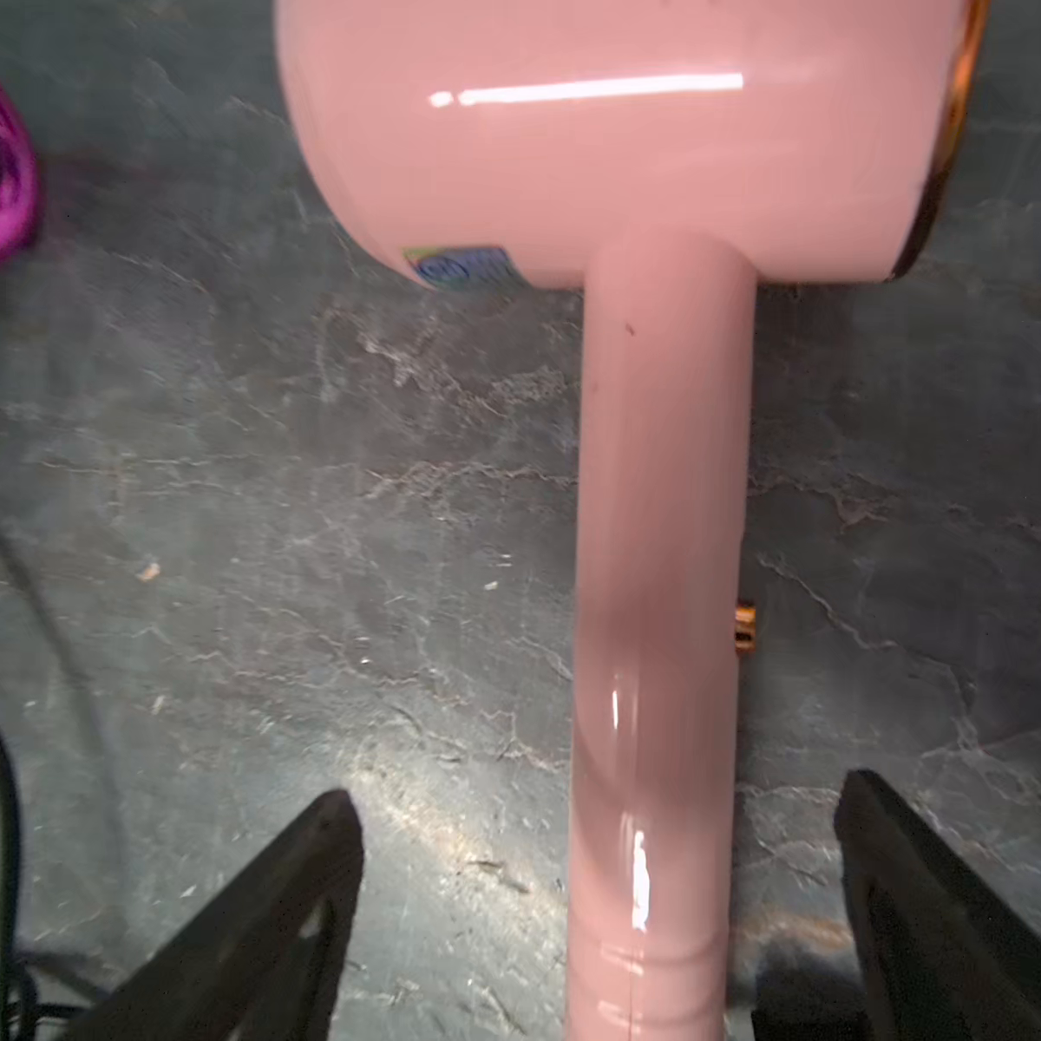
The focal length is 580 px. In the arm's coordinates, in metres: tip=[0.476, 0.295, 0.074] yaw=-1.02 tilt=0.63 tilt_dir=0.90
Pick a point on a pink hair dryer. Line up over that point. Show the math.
Pink hair dryer: at (657, 153)
Spot straight below the gripper: (613, 801)
Offset right in the picture ≈ 0.014 m
Offset up in the picture ≈ 0.098 m
Picture right, in the arm's axes = (cos(yaw), sin(yaw)) = (cos(-1.02), sin(-1.02)) = (0.523, -0.852)
Picture up, in the arm's axes = (-sin(yaw), cos(yaw)) = (0.852, 0.523)
Move = offset right × picture right + offset up × picture up = 0.014 × (0.523, -0.852) + 0.098 × (0.852, 0.523) = (0.091, 0.039) m
Target = tip + move = (0.476, 0.295) + (0.091, 0.039) = (0.567, 0.334) m
Length of the move = √(0.091² + 0.039²) = 0.099 m
Lined up to begin with (within 0.02 m)? 0.099 ≥ 0.02, so no
